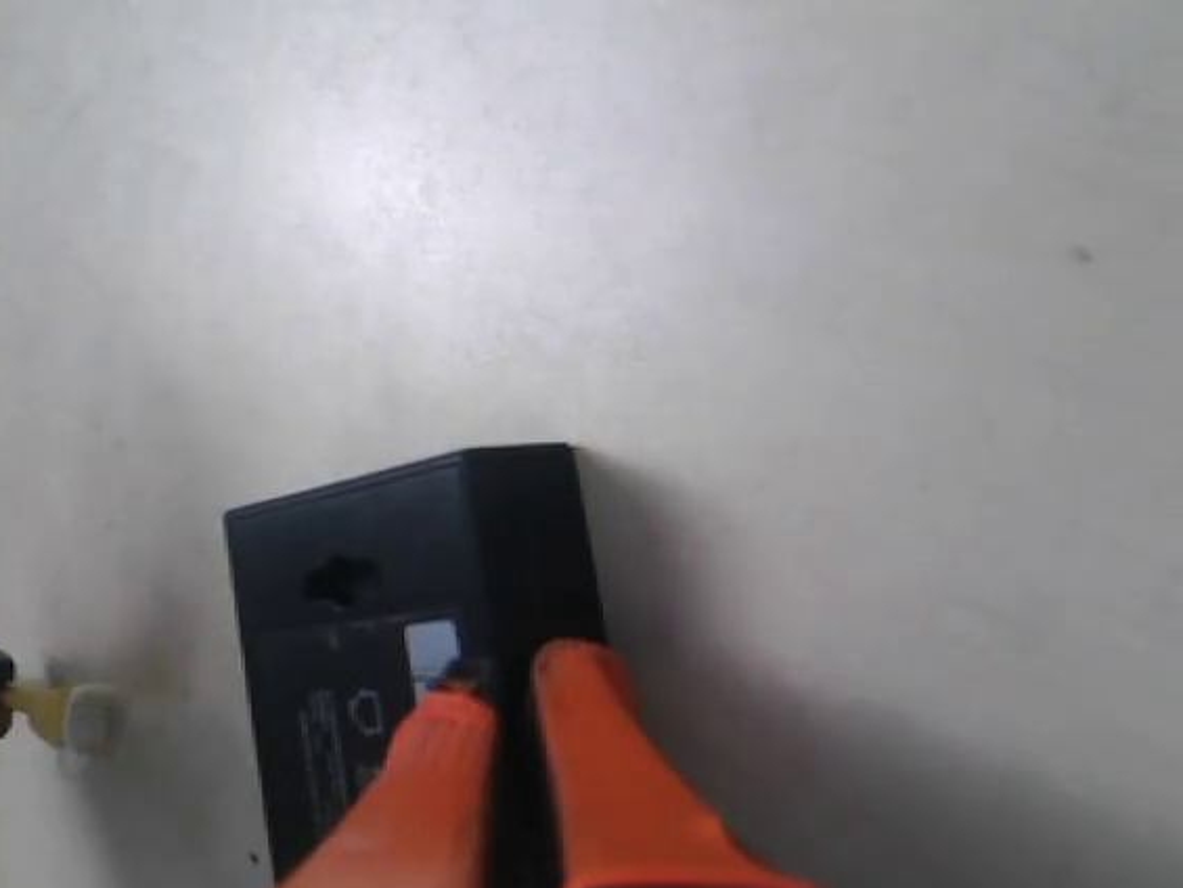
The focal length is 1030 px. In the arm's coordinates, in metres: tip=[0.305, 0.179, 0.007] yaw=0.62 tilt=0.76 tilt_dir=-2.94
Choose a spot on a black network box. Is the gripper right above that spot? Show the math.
Black network box: at (336, 631)
Going straight down, the gripper lands at: (634, 703)
Gap right in the image ≈ -0.026 m
Gap up in the image ≈ 0.010 m
Image right, in the arm's axes = (cos(yaw), sin(yaw)) = (cos(0.62), sin(0.62)) = (0.814, 0.581)
Image up, in the arm's axes = (-sin(yaw), cos(yaw)) = (-0.581, 0.814)
Move = gap right · image right + gap up · image up = -0.026 · (0.814, 0.581) + 0.010 · (-0.581, 0.814) = (-0.027, -0.007) m
New position = tip + move = (0.305, 0.179) + (-0.027, -0.007) = (0.278, 0.172) m
Length of the move = √((-0.027)² + (-0.007)²) = 0.028 m
Lined up (within 0.02 m)? 0.028 ≥ 0.02, so no
